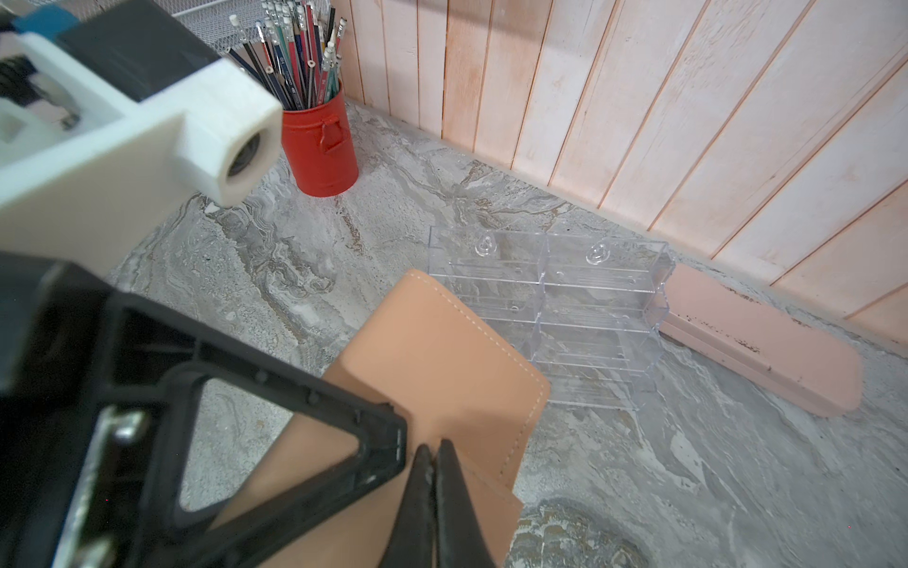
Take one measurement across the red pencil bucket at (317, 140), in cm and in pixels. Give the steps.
Physical size ≈ 10.8 cm
Opposite edges: (311, 109), (327, 196)
Size in the image = √((327 - 311)² + (196 - 109)²) = 88 px
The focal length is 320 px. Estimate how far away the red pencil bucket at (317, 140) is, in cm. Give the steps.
Distance from the camera = focal length · physical size / size in the image = 320 · 10.8 / 88 = 39.3 cm
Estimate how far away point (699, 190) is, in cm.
37.4
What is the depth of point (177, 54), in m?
0.085
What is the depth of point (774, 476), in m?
0.260
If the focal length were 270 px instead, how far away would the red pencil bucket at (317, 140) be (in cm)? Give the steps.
Distance from the camera = focal length · physical size / size in the image = 270 · 10.8 / 88 = 33.1 cm
